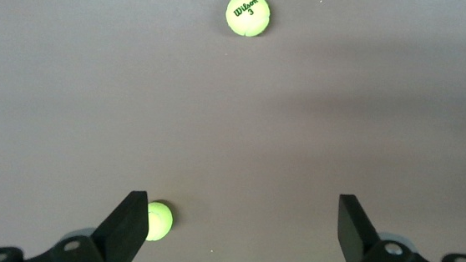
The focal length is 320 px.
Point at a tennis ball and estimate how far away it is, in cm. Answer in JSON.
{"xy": [247, 11], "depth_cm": 48.4}
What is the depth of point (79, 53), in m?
0.57
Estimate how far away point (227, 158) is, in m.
0.61
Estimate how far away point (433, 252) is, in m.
0.65
